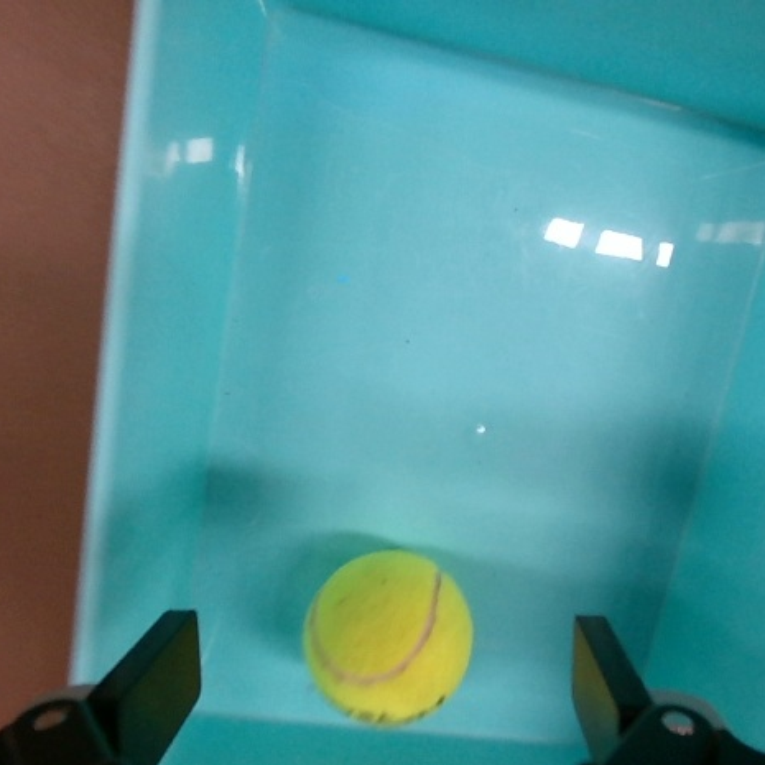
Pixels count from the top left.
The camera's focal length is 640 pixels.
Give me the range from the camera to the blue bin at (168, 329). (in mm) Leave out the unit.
189
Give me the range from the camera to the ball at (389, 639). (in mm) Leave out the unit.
221
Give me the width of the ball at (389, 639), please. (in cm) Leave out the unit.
6.1
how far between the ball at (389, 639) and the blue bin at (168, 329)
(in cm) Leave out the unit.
12.6
